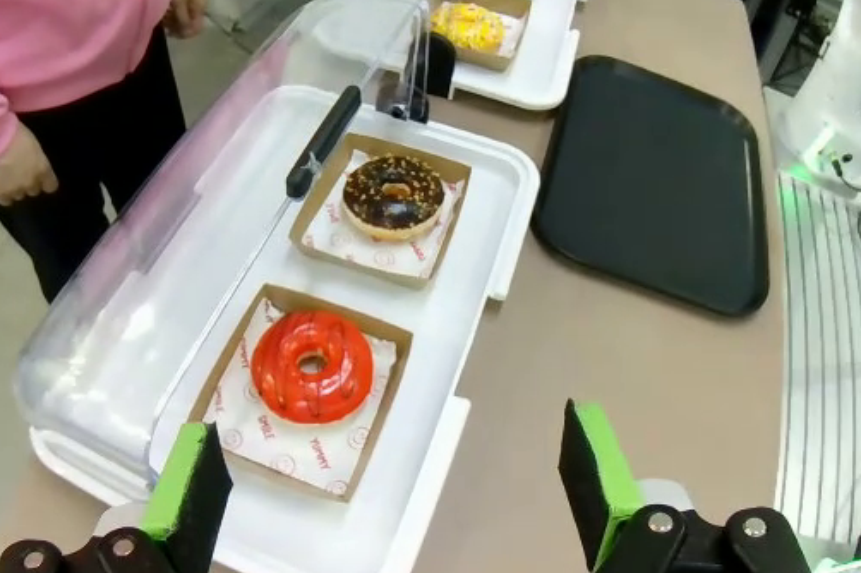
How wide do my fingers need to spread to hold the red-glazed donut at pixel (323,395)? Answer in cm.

9.1 cm.

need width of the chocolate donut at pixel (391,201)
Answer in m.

0.091 m.

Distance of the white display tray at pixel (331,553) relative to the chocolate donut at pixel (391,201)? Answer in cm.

30.6 cm.

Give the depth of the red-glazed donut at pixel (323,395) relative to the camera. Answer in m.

0.444 m.

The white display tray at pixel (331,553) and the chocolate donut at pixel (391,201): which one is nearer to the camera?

The white display tray.

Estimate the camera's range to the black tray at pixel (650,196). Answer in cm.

60.9 cm.

